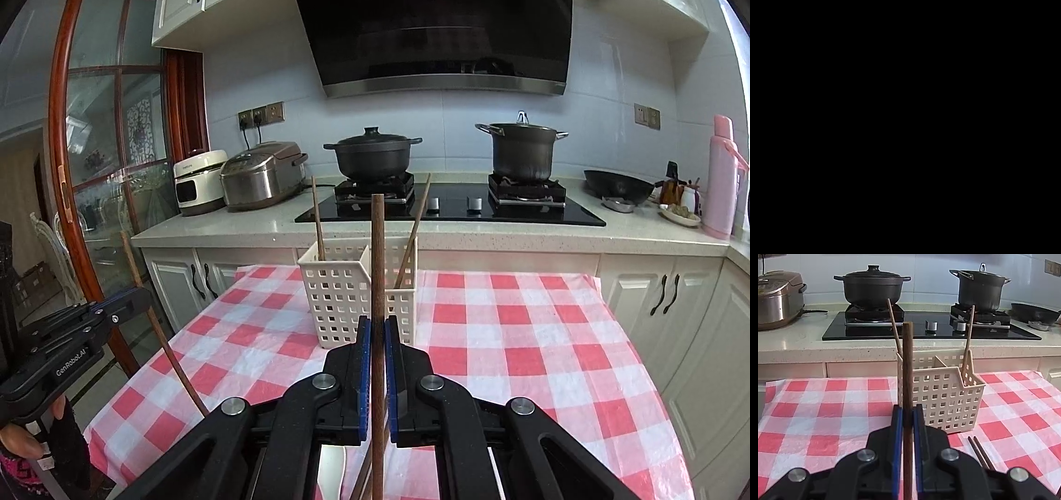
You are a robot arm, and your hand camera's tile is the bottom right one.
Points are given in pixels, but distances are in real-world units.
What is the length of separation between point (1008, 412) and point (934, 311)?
0.747 m

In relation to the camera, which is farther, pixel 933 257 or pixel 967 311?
pixel 933 257

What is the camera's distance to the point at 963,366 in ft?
1.439

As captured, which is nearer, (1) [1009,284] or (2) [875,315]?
(2) [875,315]

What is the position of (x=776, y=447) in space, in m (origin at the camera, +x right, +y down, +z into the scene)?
(-0.245, 0.137, 0.349)

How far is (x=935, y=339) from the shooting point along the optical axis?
0.687 meters

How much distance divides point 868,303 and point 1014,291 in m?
0.965

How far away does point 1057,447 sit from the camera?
0.370m

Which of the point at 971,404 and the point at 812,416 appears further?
the point at 812,416

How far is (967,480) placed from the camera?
0.210 feet

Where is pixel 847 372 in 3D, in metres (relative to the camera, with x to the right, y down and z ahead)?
(-0.175, -0.010, 0.616)

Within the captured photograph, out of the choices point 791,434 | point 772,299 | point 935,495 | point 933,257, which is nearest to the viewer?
point 935,495

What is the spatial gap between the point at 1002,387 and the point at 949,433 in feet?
0.890

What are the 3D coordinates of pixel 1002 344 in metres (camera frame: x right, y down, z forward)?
(0.300, -0.103, 0.675)

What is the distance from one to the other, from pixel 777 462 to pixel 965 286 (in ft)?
2.893

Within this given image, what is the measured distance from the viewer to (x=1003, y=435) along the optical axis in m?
0.418

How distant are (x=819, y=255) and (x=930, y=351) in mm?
908

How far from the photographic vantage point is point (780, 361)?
0.547 metres

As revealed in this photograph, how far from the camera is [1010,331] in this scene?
841 mm

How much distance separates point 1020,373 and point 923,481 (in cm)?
74.2

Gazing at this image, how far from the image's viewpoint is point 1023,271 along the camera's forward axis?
3.821ft

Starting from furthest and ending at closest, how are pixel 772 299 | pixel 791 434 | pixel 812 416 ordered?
pixel 772 299
pixel 812 416
pixel 791 434

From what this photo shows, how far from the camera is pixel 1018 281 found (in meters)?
1.193
